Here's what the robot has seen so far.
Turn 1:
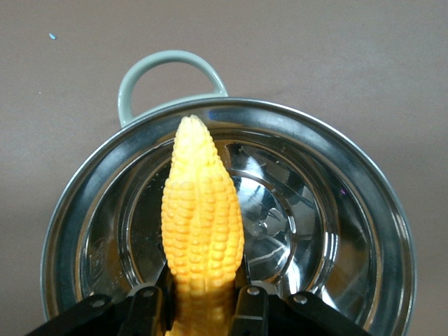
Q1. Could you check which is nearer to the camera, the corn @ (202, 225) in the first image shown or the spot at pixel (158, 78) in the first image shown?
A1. The corn @ (202, 225) in the first image shown

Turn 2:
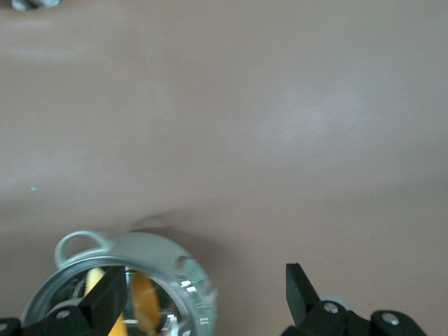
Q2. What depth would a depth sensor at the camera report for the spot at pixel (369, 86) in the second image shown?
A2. 18.4 inches

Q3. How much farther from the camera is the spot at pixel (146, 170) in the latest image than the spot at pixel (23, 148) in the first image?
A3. 7.3 inches

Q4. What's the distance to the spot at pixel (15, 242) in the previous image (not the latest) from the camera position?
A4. 11.9 inches

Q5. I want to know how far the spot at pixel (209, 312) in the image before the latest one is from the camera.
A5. 4.9 inches

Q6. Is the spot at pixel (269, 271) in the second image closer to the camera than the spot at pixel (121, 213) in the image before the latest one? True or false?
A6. False

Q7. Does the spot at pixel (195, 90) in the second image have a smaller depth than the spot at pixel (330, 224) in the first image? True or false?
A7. False

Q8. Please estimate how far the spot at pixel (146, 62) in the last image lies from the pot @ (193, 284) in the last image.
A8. 14.7 inches

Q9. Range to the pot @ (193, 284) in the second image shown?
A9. 14.9 inches

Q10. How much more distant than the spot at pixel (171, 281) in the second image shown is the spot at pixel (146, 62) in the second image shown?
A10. 4.9 inches

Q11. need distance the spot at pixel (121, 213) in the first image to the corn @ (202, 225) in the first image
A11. 4.2 inches

